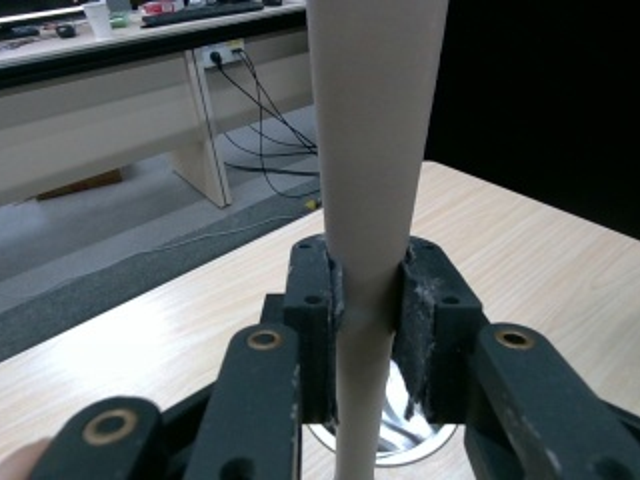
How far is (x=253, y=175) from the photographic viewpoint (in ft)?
7.180

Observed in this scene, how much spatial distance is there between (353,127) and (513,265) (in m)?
0.512

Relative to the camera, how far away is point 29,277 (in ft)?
5.322

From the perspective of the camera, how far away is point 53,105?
4.531 feet

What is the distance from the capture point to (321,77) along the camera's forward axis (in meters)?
0.069

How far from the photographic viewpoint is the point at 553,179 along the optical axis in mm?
955

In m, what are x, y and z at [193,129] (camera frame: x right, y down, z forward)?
(-0.498, -0.436, 1.714)

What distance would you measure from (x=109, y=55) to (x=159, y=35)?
0.126 metres

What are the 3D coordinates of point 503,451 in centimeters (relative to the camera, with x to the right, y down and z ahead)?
(3.0, 3.4, 7.0)

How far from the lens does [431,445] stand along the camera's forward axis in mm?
348

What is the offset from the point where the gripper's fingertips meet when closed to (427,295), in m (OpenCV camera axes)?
(0.008, 0.003, -0.032)

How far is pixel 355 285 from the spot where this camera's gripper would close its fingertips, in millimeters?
19

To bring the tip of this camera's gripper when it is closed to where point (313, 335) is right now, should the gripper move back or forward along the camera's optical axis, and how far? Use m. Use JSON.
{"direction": "back", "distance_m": 0.035}

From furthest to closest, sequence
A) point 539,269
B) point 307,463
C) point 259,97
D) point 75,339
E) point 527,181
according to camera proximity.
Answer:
point 259,97 > point 527,181 > point 539,269 > point 75,339 > point 307,463

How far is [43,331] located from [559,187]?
1.546 metres

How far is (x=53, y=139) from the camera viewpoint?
1.423m

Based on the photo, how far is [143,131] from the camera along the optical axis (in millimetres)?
1596

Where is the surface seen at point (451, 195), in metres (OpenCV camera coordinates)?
(0.202, -0.069, 0.666)

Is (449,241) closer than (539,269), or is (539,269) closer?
(539,269)

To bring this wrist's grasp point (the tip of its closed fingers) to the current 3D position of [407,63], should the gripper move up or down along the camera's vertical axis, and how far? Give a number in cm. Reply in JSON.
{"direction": "up", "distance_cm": 3.4}

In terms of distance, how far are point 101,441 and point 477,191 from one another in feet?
2.241

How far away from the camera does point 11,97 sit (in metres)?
1.304

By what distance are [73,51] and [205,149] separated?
861 mm

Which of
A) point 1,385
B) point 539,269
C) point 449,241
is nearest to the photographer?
point 1,385

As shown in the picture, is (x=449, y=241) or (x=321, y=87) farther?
(x=449, y=241)

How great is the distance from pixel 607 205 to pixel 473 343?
100.7 cm

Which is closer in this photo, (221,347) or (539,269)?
(221,347)
